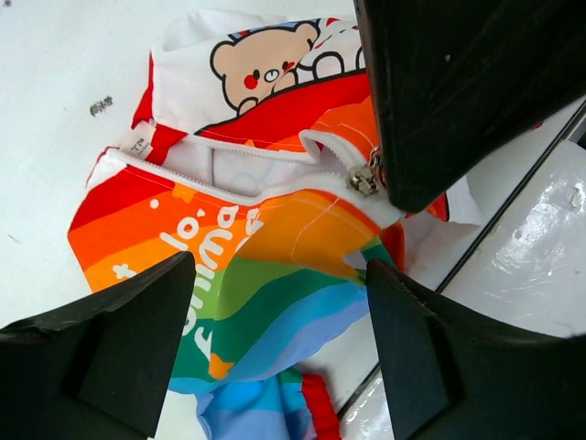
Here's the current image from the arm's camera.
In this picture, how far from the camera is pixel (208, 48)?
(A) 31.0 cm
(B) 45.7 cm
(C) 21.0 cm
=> A
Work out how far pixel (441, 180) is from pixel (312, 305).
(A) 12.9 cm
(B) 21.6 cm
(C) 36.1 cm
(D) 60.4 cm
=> A
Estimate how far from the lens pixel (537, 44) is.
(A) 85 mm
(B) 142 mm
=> A
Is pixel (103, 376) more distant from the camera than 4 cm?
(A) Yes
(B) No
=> A
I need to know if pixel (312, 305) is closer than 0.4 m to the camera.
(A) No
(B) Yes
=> B
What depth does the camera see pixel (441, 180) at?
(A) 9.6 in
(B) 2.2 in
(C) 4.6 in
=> C
